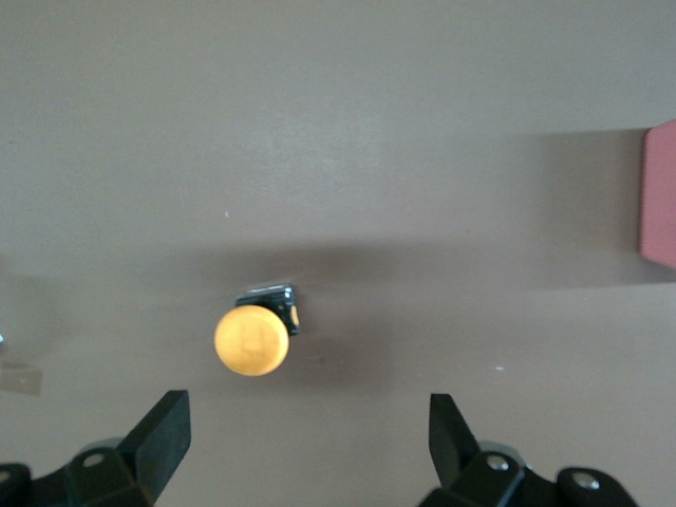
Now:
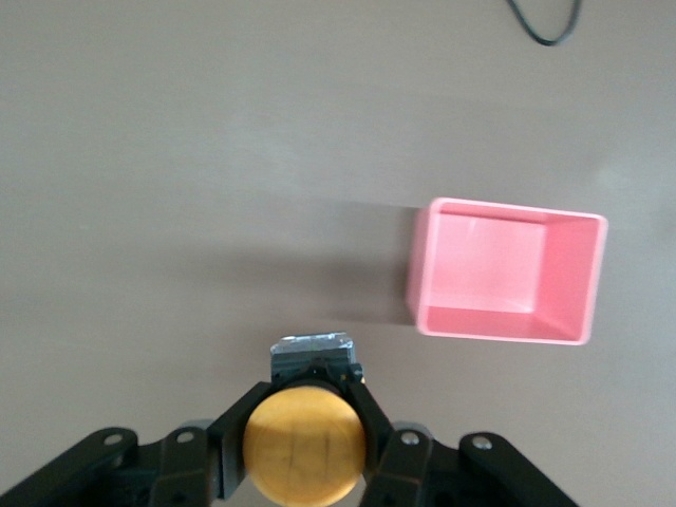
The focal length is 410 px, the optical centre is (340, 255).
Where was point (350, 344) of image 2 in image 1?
moved
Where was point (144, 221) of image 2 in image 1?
[300, 195]
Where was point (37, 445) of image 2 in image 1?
[207, 486]
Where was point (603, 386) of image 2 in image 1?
out of view
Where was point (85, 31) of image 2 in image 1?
out of view
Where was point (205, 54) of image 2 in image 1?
out of view
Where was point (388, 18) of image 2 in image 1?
out of view
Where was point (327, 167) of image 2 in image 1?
[523, 91]
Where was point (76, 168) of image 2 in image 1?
[210, 141]
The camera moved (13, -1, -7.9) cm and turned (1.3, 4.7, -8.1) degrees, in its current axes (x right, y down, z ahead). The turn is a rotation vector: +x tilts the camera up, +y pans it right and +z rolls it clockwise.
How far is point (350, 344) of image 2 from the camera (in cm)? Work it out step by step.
Same point in image 1: it moved, so can't triangulate
Estimated depth ~ 18.3 cm
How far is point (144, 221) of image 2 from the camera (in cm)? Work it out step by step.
Same point in image 1: (300, 195)
Lens distortion: small
Without the rotation = (300, 195) rotated by (-1.3, -4.7, 8.1) degrees = (274, 196)
Parallax in x = 274 - 144 = 130 px
Pixels from centre = 274 - 340 = -66 px
Depth = (focal length * move right - pixels from centre * move ahead) / parallax = (410 * 13 - (-66) * (-7.9)) / 130 = (5330 - 521.4) / 130 = 4808.6 / 130 = 37.0 cm
